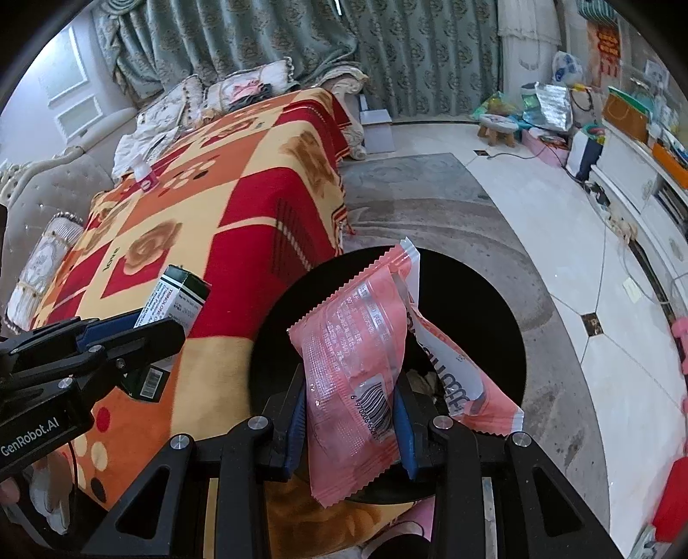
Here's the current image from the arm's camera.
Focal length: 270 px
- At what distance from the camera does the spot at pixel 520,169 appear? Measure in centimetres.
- Approximately 106.0 centimetres
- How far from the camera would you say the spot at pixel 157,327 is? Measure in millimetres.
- Approximately 100 millimetres
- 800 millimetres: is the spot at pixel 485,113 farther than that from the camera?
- Yes
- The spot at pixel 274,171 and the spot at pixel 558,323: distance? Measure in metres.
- Approximately 0.819 metres
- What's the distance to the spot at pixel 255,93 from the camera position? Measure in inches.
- Approximately 39.5 inches
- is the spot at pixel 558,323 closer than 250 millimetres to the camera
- No
